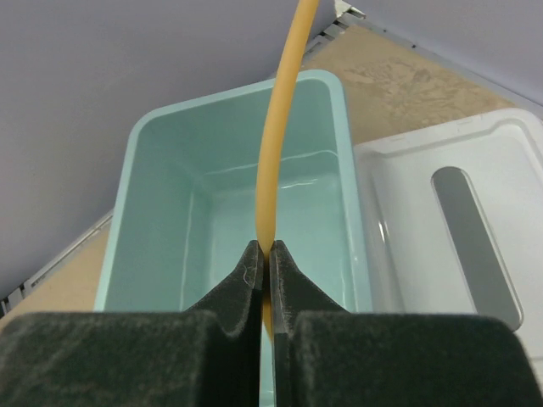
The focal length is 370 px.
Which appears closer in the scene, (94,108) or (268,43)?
(94,108)

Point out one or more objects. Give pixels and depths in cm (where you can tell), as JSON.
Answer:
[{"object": "tan rubber tubing", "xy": [280, 127]}, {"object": "teal bin", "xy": [120, 220], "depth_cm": 32.4}]

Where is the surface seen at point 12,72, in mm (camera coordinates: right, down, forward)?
(-278, -140, 392)

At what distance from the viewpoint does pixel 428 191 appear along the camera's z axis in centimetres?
38.3

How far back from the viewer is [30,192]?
0.49 metres

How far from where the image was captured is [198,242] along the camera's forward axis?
0.44m

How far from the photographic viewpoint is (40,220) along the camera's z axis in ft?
1.70

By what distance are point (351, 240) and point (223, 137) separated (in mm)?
205

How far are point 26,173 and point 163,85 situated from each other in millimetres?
210

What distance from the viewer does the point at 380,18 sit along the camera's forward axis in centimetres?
53.5

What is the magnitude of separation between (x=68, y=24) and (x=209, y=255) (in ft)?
0.98

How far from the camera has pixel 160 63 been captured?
19.07 inches

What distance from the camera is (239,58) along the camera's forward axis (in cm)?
55.3

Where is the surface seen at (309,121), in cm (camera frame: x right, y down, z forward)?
(3.8, -8.2, 37.4)

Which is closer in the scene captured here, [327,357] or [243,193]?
[327,357]

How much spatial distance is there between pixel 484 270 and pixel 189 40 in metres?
0.44

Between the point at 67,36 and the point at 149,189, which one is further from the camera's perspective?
the point at 67,36

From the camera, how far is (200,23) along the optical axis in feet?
1.59
